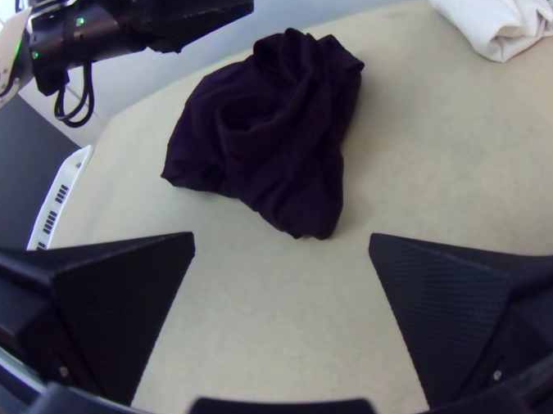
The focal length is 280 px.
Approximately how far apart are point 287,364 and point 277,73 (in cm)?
28.4

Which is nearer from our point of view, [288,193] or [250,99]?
[288,193]

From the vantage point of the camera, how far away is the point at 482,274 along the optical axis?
0.05 meters

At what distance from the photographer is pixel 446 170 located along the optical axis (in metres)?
0.21

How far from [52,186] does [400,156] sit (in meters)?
1.26

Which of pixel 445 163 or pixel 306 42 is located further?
pixel 306 42

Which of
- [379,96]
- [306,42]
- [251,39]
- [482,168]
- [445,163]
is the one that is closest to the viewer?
[482,168]

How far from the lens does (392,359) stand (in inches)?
6.78

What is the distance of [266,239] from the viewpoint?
27.8 centimetres

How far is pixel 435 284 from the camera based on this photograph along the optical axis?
0.07 metres

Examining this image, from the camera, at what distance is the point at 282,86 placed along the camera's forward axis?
273 mm

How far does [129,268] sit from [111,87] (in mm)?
1101

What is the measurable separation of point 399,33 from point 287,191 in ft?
0.95

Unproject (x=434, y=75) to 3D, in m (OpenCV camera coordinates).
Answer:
(0.178, -0.142, 0.254)

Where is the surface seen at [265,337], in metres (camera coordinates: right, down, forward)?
(-0.011, 0.117, 0.231)

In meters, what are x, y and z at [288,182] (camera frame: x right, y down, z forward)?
(0.010, -0.021, 0.232)

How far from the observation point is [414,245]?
0.249ft

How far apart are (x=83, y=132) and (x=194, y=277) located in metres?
1.47

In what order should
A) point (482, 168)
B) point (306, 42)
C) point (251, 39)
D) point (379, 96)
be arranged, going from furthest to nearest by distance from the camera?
point (251, 39) → point (379, 96) → point (306, 42) → point (482, 168)

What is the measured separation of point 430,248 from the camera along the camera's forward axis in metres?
0.07

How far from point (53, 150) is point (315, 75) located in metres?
1.77

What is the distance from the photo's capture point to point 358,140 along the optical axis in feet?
0.90

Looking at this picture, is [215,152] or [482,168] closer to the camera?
[482,168]
